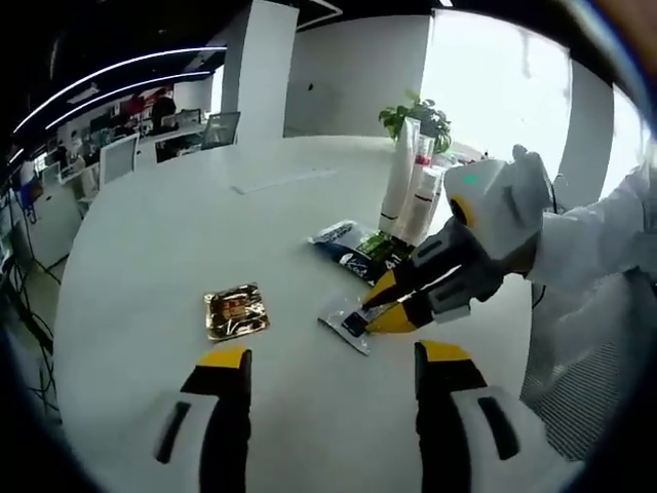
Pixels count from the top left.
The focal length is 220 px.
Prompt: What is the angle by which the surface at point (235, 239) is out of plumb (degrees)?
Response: 90°.

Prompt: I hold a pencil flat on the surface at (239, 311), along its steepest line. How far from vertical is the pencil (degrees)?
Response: 89°.

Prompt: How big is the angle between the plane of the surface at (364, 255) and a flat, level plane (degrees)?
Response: 1°.

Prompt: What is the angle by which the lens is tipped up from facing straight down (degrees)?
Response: 53°.

